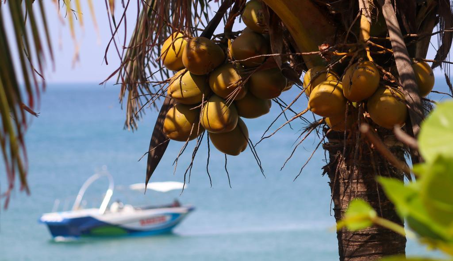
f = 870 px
(1) How far into the scene is the yellow coconut at (387, 107), counting from the camera? Tell me briefly.
Solution: Maybe 16.2 feet.
(2) How about the yellow coconut at (387, 107), does it exceed 1 foot across?
Solution: no
